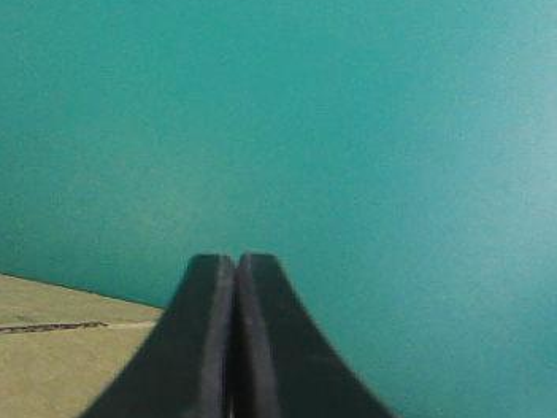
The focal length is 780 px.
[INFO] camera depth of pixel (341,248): 283 mm
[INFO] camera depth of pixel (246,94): 303 mm
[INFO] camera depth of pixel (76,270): 333 mm
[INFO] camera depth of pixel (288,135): 294 mm
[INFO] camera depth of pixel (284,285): 109 mm
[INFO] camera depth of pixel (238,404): 105 mm
